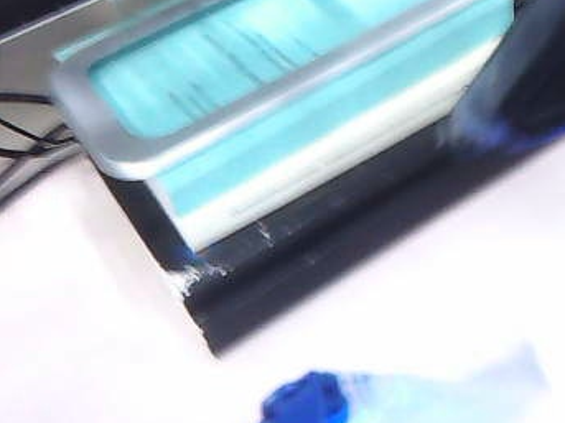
Distance of the spot at pixel (109, 236) relative to the spot at pixel (345, 242)?
A. 6.8 in
B. 3.4 in
C. 9.6 in
D. 4.8 in
A. 6.8 in
Is the distance from the camera to the spot at pixel (345, 242) smaller than the distance from the camera to the spot at pixel (88, 163)?
A. No
B. Yes
B. Yes
Relative to the spot at pixel (351, 157), how far back does the spot at pixel (109, 236) sit?
A. 6.0 in
B. 1.5 in
C. 3.1 in
C. 3.1 in
depth of the spot at pixel (160, 92)
A. 18.0 in
B. 10.2 in
C. 5.7 in
A. 18.0 in
